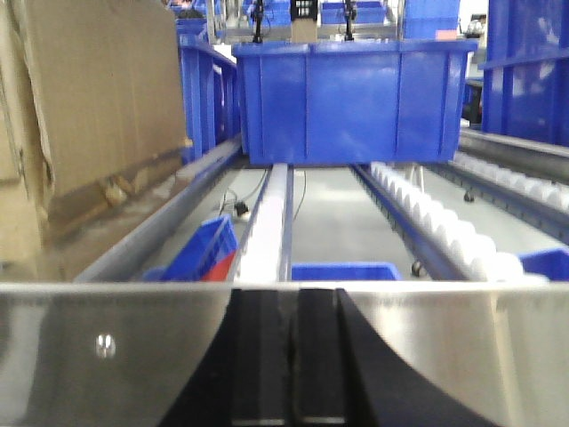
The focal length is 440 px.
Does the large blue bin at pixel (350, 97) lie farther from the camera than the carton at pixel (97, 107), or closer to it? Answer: Farther.
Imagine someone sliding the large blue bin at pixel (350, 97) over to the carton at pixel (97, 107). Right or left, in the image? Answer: Left.
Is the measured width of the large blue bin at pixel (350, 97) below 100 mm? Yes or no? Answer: No.
